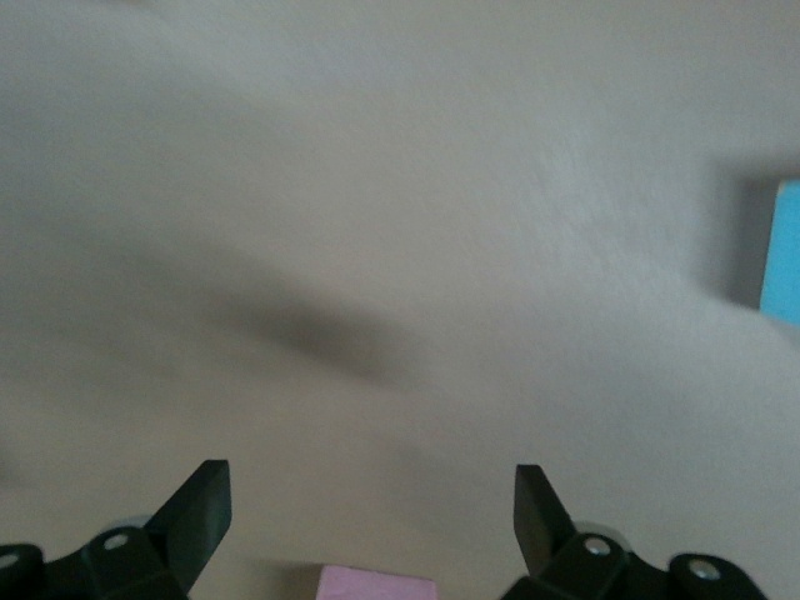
- What's the left/right, up/down, in/out move that gets the jaws onto the smooth matte pink block near column 340, row 581, in cm?
= 2.4 left, then 9.6 down, then 8.8 forward
- What's the left/right, up/down, in/out move that gets the jaws onto the blue block near column 781, row 275, in cm?
= 18.9 right, then 7.0 up, then 6.9 forward
